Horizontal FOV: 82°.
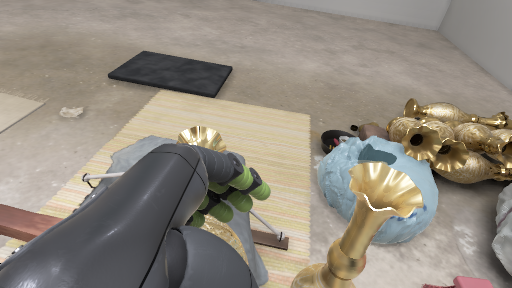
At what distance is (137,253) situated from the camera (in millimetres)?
78

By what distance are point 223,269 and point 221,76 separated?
107.8 centimetres

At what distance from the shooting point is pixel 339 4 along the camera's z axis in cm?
232.0

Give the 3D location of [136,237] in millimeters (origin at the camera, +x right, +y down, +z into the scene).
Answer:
(-33, 26, 81)

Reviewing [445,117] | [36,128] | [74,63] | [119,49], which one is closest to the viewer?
[36,128]

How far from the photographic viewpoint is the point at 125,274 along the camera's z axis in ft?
0.24

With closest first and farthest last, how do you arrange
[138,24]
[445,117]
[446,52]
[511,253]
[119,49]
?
[511,253]
[445,117]
[119,49]
[138,24]
[446,52]

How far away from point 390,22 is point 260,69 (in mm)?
1620

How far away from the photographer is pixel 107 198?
9.5cm

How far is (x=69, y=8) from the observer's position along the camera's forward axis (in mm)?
1657

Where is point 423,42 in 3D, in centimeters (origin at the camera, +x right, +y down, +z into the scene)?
(112.3, -68.1, 197.0)

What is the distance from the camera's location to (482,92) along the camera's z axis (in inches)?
53.80

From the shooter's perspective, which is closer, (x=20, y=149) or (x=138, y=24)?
(x=20, y=149)

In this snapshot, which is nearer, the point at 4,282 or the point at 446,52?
the point at 4,282

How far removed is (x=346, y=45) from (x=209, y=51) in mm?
827

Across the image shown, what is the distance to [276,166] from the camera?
2.520 feet

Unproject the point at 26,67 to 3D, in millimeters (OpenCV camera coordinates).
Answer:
(-816, -272, 1045)

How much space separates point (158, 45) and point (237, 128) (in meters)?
0.74

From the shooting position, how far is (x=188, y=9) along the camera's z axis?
1942 millimetres

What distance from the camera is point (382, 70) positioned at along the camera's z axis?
144.5cm

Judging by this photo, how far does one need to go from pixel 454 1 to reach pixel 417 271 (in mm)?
2318

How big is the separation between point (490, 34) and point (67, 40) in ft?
7.20

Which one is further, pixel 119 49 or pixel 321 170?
pixel 119 49
